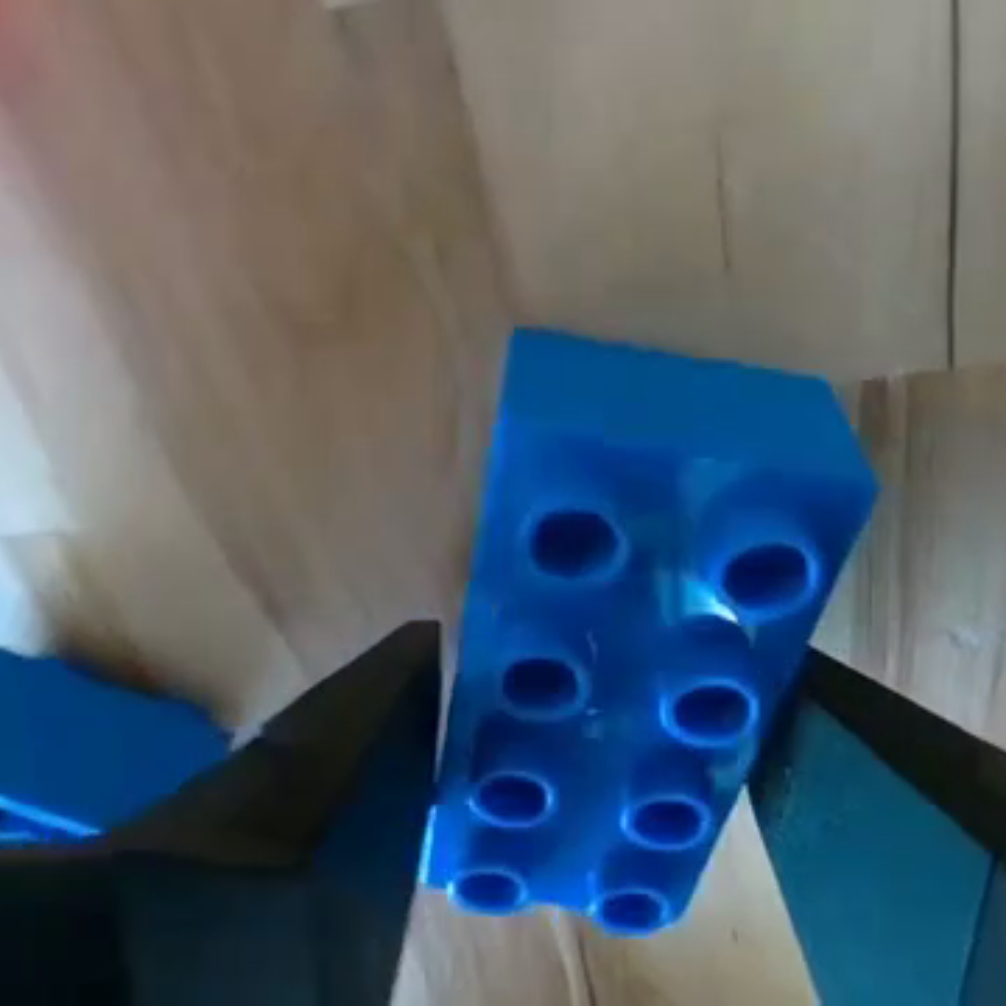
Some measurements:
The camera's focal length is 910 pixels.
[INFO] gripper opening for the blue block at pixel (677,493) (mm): 30
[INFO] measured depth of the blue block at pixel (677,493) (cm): 7.4
